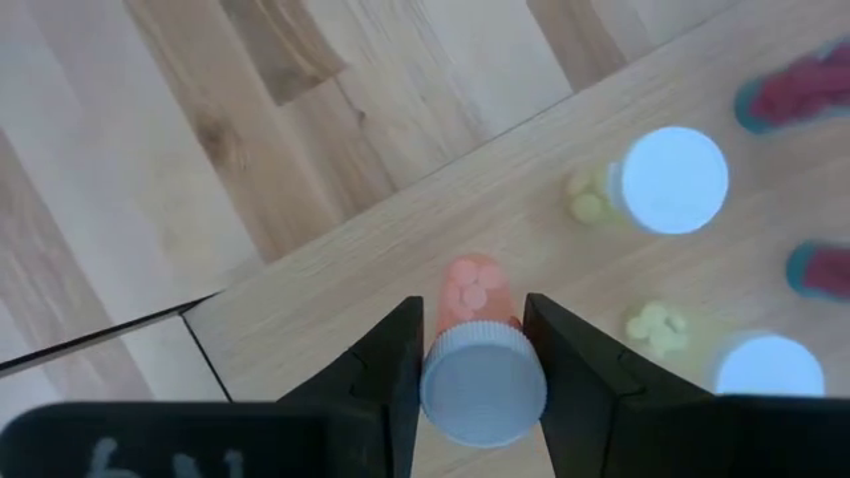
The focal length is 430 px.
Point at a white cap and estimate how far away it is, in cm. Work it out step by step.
Location: (482, 385)
Opposite edges: (483, 321), (483, 446)
Size in the image = 446 - 321 = 125 px
Actual size: about 2.5 cm
Distance = focal length * actual size / size in the image = 430 * 2.5 / 125 = 8.6 cm
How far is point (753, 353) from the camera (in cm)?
10.7
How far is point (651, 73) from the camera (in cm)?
16.2
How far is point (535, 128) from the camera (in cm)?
16.5
